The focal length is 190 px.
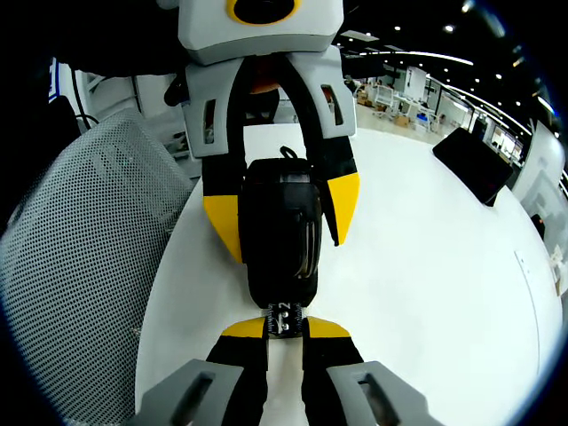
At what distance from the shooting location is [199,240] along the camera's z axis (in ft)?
0.573

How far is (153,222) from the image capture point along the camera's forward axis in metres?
0.185

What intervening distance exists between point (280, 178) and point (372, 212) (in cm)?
14.8

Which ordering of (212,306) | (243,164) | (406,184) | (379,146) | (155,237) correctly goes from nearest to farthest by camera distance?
(243,164)
(212,306)
(155,237)
(406,184)
(379,146)

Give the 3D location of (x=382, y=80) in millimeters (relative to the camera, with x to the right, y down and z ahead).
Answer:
(2437, -3645, 3202)

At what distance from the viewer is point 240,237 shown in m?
0.112

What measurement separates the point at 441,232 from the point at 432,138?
12.316ft

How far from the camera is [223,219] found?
0.354 ft

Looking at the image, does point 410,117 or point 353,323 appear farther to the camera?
point 410,117

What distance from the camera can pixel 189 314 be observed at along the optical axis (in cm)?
12.3

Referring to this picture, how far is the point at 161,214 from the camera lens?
0.656 feet

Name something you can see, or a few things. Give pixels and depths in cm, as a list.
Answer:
- tape measure [280,232]: 9.5 cm
- blade [284,313]: 11.4 cm

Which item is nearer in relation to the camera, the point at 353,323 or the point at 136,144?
the point at 353,323

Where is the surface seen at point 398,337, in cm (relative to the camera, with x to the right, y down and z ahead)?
(8.9, 8.9, 10.9)

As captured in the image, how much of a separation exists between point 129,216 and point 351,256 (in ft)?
0.767

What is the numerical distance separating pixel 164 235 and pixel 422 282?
292mm

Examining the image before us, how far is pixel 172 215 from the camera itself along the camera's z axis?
0.215 meters

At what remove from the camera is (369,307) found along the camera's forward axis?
129 mm
